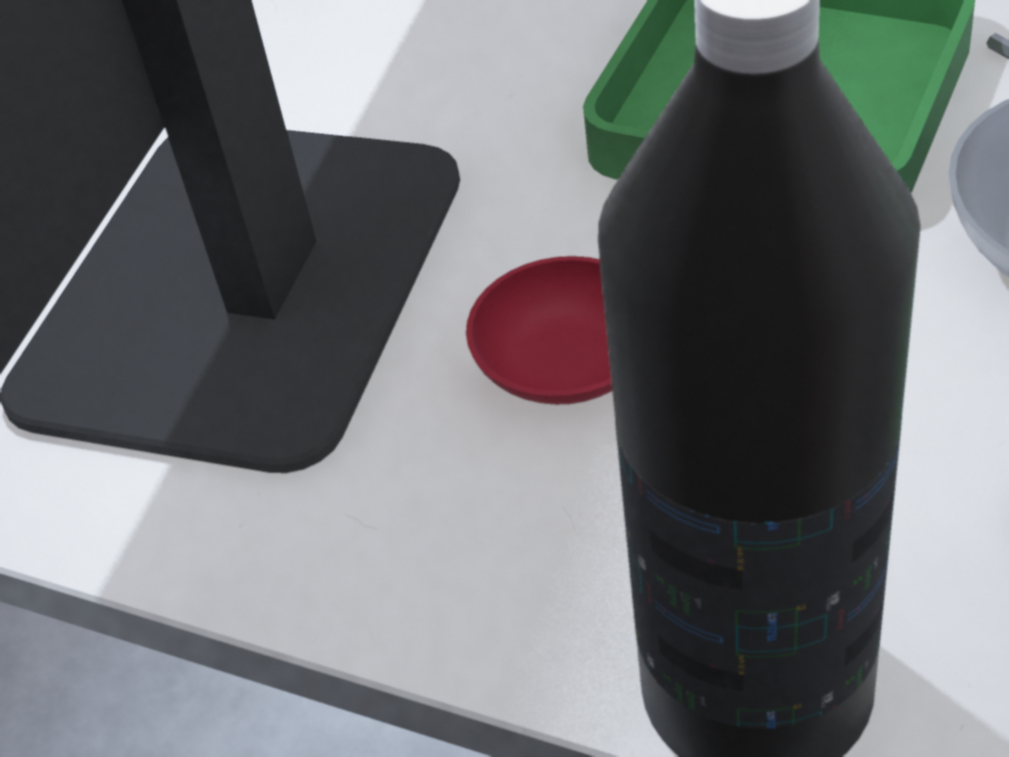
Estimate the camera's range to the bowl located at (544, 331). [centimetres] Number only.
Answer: 75.1
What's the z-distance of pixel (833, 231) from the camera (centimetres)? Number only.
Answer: 41.3
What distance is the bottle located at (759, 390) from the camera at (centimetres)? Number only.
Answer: 43.4
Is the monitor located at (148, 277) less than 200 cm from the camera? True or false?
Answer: true
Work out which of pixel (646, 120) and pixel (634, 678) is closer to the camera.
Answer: pixel (634, 678)
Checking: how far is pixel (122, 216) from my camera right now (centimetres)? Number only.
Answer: 83.3
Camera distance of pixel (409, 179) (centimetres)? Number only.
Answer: 82.7
